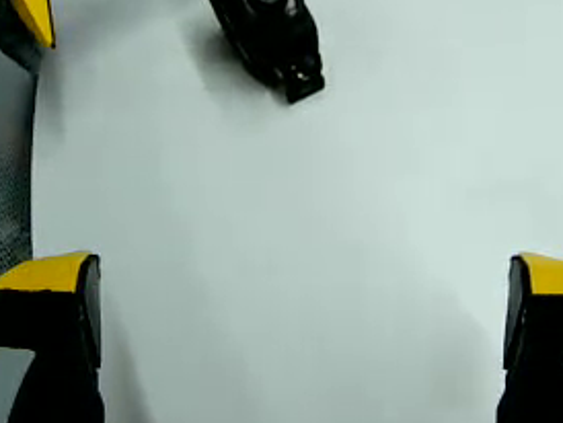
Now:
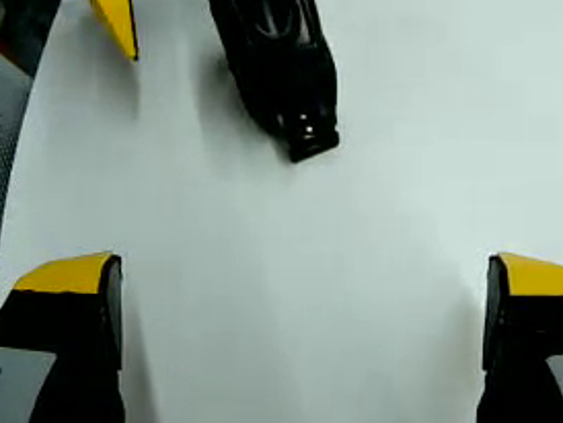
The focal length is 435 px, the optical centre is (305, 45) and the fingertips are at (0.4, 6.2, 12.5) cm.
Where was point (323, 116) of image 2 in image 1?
[310, 65]
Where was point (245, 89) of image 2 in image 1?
[243, 49]
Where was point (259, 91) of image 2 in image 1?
[256, 49]
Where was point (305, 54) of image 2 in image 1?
[292, 17]
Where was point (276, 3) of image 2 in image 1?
out of view
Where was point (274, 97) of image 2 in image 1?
[267, 54]
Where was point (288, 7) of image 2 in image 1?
out of view
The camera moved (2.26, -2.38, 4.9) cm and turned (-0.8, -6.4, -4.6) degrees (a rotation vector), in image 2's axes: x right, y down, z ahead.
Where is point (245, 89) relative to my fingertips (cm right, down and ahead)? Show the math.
Same point in image 1: (243, 49)
Lens distortion: small
Corrected for the turn = (243, 49) rotated by (0.8, 6.4, 4.6) degrees = (292, 40)
Shift in y = 40 - 89 = -49 px
Pixels from centre = 40 - 45 = -5 px
Depth = (focal length * move down - pixels from centre * move ahead) / shift = (435 * (-2.38) - (-5) * 4.9) / (-49) = (-1035.3 - (-24.5)) / (-49) = -1010.8 / (-49) = 20.6 cm
Right of the camera = (x - centre x) * depth / focal length = (245 - 305) * 20.6 / 435 = -2.8 cm
Down from the camera = (y - centre y) * depth / focal length = (89 - 45) * 20.6 / 435 = 2.1 cm
Offset = (right, down, depth) - fingertips = (-2.8, 2.1, 20.6) - (0.4, 6.2, 12.5) = (-3.2, -4.1, 8.1) cm
If I closed now, would that point be between the fingertips? no
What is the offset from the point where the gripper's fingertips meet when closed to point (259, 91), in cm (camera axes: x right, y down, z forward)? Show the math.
Same point in image 1: (256, 49)
Lens distortion: small
Corrected for the turn = (256, 49) rotated by (0.8, 6.4, 4.6) degrees = (305, 41)
Shift in y = 41 - 91 = -50 px
Pixels from centre = 41 - 45 = -4 px
Depth = (focal length * move down - pixels from centre * move ahead) / shift = (435 * (-2.38) - (-4) * 4.9) / (-50) = (-1035.3 - (-19.6)) / (-50) = -1015.7 / (-50) = 20.3 cm
Right of the camera = (x - centre x) * depth / focal length = (259 - 305) * 20.3 / 435 = -2.1 cm
Down from the camera = (y - centre y) * depth / focal length = (91 - 45) * 20.3 / 435 = 2.1 cm
Offset = (right, down, depth) - fingertips = (-2.1, 2.1, 20.3) - (0.4, 6.2, 12.5) = (-2.5, -4.1, 7.8) cm
If I closed now, would that point be between the fingertips? no
